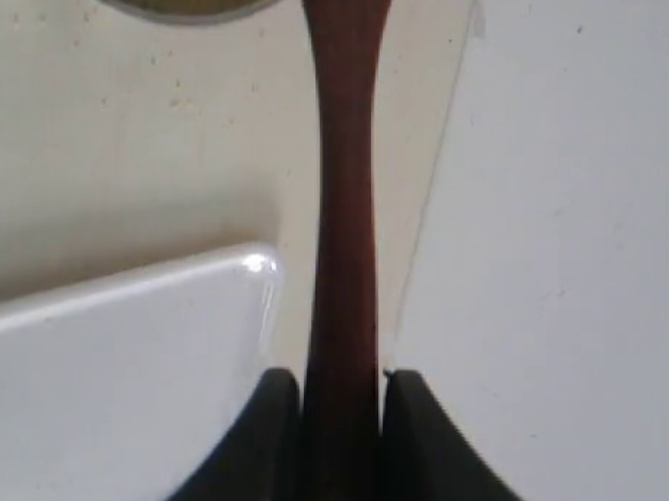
<question>What distance separates the wooden spoon near (x=345, y=174) from the spot at (x=110, y=196), in millimeters? No need to be exact. Number only.</question>
<answer>212</answer>
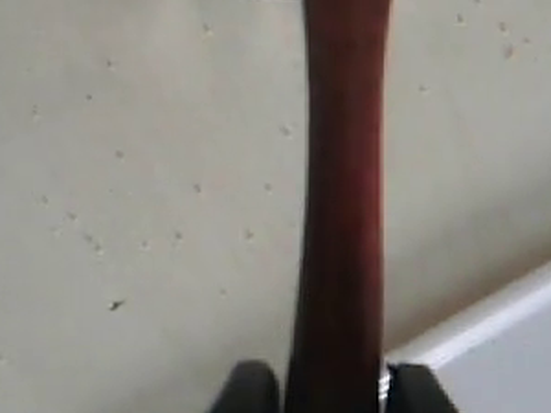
<question>What distance separates the spot at (x=160, y=382) from the spoon handle near (x=344, y=155), in millimeters? No need to be exact. Number only.</question>
<answer>194</answer>
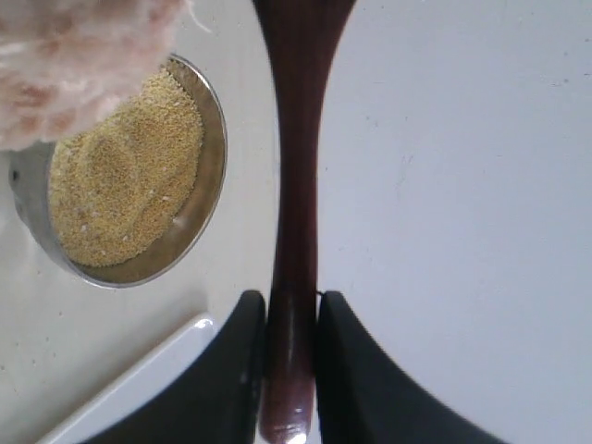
<question>What distance separates the wooden spoon near (x=296, y=185) from the spot at (x=574, y=81), in millimeters? No need to be exact. Number only.</question>
<answer>337</answer>
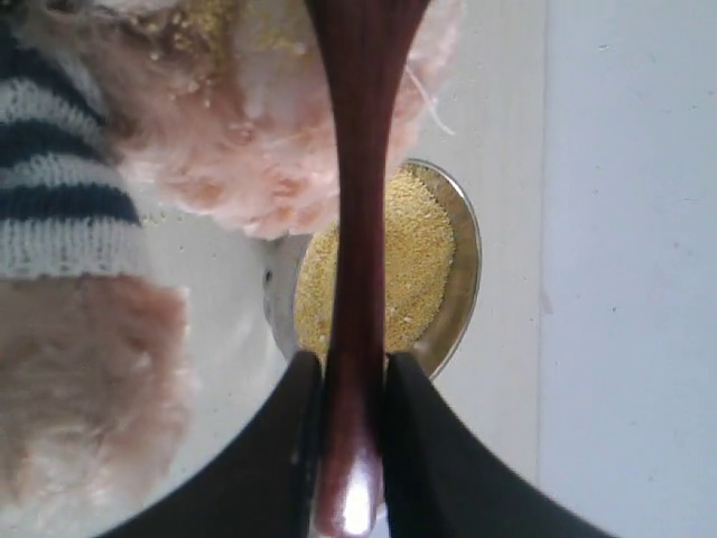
<question>What distance separates the spot at (x=577, y=90) from the wooden spoon near (x=361, y=168), in millimeters? No need to be exact. Number only.</question>
<answer>398</answer>
